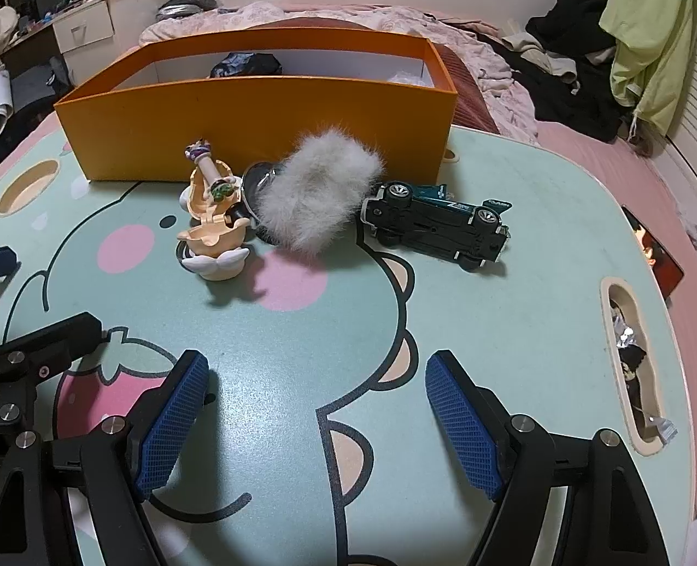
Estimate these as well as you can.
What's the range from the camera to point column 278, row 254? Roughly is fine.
6 in
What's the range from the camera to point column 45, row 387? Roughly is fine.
4 in
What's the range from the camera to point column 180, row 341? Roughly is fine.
5 in
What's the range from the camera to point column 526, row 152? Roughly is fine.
9 in
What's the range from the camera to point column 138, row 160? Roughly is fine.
6 in
